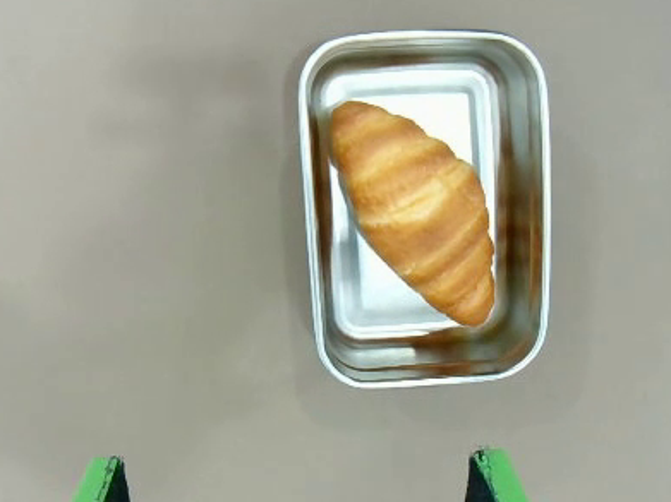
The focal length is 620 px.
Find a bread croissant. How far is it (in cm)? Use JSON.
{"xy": [417, 199], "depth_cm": 30.8}
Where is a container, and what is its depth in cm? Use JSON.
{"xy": [471, 88], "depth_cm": 33.5}
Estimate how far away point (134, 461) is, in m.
0.414
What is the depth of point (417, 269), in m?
0.329
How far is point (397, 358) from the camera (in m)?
0.370
